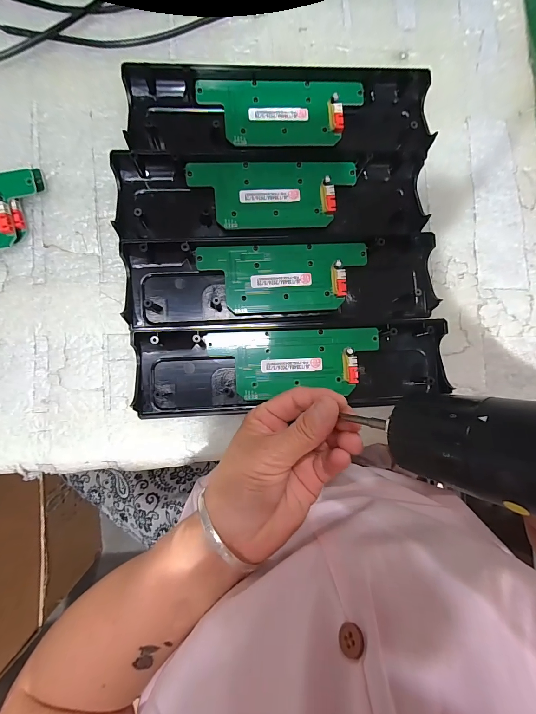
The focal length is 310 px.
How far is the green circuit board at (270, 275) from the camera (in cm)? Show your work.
Edge pixels: (195, 266), (367, 261)
Physical size: about 13.7 cm
Size in pixels = sqrt((367 - 195)^2 + (266 - 261)^2) = 172 px
Distance = focal length * physical size / size in pixels = 310 * 13.7 / 172 = 24.7 cm
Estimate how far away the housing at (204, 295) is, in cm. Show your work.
Edge pixels: (126, 289), (429, 277)
Physical size: about 25.1 cm
Size in pixels = sqrt((429 - 126)^2 + (289 - 277)^2) = 303 px
Distance = focal length * physical size / size in pixels = 310 * 25.1 / 303 = 25.7 cm
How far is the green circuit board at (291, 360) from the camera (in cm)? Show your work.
Edge pixels: (208, 354), (379, 347)
Physical size: about 13.7 cm
Size in pixels = sqrt((379 - 208)^2 + (354 - 347)^2) = 171 px
Distance = focal length * physical size / size in pixels = 310 * 13.7 / 171 = 24.8 cm
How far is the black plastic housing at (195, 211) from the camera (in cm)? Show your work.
Edge pixels: (118, 195), (418, 195)
Physical size: about 25.2 cm
Size in pixels = 418 - 118 = 300 px
Distance = focal length * physical size / size in pixels = 310 * 25.2 / 300 = 26.0 cm
